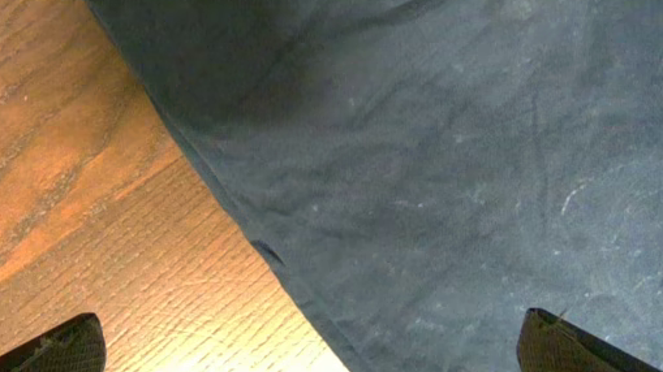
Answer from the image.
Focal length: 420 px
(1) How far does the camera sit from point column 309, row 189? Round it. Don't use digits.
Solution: twenty centimetres
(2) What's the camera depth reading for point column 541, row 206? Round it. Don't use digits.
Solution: twenty-two centimetres
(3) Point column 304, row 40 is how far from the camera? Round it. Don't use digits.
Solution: twenty centimetres
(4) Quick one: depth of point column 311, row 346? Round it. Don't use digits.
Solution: twenty-one centimetres
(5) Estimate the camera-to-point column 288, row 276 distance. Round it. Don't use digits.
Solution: twenty centimetres
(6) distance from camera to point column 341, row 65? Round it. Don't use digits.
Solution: twenty centimetres
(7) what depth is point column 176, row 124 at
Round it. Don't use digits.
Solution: nineteen centimetres
